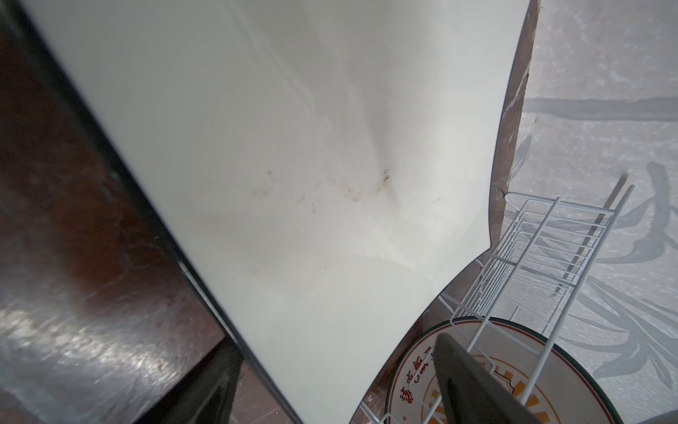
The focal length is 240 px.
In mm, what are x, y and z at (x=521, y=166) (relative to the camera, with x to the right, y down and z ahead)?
(291, -67, 377)

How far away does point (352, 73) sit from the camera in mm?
92

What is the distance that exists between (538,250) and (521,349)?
0.304 meters

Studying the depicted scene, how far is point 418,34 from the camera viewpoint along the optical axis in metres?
0.101

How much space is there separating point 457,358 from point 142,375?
12.2 centimetres

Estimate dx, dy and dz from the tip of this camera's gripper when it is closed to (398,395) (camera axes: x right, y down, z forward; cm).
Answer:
(7.5, 15.9, 19.6)

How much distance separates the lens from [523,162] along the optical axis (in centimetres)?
37.2

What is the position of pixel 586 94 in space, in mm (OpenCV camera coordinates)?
(285, -125, 272)

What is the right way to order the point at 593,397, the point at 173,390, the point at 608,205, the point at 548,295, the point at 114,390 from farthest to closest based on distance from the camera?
the point at 548,295, the point at 608,205, the point at 593,397, the point at 114,390, the point at 173,390

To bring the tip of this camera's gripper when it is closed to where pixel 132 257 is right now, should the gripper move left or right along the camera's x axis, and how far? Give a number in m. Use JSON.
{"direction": "left", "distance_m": 0.070}

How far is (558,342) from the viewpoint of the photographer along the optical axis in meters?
0.610

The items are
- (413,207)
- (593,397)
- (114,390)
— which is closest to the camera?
(114,390)

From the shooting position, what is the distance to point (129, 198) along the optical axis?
7.6cm

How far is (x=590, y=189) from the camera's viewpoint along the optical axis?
0.332m

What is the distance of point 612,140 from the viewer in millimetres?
282

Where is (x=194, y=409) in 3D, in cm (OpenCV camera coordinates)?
(-4.0, 5.1, 6.6)

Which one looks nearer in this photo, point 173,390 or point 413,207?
point 173,390

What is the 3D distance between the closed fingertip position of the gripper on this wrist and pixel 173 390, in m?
0.053

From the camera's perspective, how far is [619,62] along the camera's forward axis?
0.240 metres

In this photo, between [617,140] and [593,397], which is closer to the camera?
[593,397]

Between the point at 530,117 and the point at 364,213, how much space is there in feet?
1.138

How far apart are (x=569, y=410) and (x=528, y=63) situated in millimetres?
308

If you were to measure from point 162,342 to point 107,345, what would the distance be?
18mm

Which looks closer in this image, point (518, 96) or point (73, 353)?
point (73, 353)

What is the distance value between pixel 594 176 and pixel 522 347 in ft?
0.825

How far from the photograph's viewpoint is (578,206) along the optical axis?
1.060 feet

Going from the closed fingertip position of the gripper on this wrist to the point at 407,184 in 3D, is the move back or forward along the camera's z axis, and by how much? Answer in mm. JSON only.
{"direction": "forward", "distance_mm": 33}
